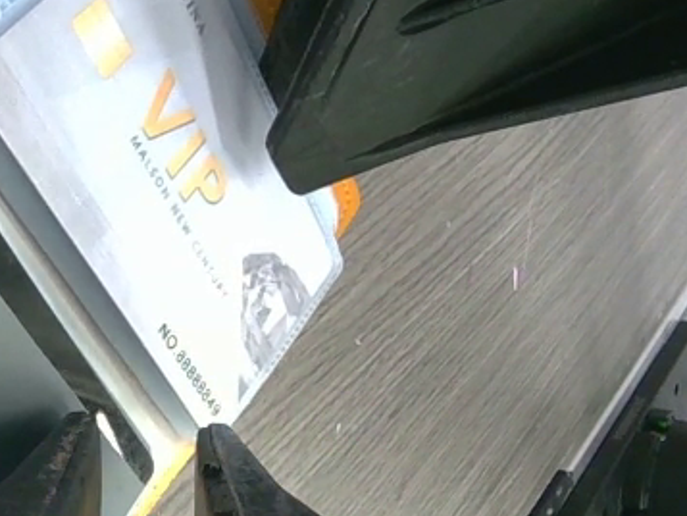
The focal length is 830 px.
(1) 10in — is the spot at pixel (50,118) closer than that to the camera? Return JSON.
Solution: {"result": true}
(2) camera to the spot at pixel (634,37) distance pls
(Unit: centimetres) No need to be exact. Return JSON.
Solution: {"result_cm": 15}
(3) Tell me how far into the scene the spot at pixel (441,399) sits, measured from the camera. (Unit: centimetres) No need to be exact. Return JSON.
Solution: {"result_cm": 27}
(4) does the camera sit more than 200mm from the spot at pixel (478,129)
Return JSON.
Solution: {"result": false}
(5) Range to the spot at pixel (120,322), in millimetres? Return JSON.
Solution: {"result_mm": 143}
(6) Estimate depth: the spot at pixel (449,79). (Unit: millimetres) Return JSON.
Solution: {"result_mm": 151}
